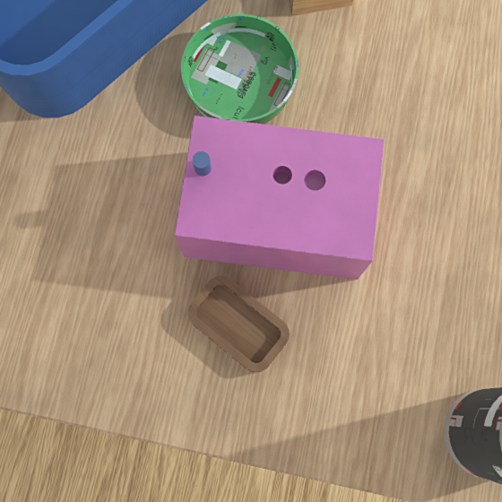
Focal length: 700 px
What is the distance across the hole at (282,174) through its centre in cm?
Around 1.4cm
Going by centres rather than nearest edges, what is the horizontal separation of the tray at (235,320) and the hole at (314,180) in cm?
Around 11.3cm
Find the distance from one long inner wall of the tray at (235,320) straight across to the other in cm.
Around 3.4cm
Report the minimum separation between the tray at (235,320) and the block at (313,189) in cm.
Around 1.4cm
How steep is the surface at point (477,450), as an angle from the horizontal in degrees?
Around 90 deg
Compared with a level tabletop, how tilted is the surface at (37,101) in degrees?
Around 90 deg
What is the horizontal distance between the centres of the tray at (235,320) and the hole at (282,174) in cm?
Around 10.7cm
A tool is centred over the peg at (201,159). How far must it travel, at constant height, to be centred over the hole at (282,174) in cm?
Around 5.9cm
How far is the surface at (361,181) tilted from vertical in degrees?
Around 90 deg
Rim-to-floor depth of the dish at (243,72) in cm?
Around 2.0cm
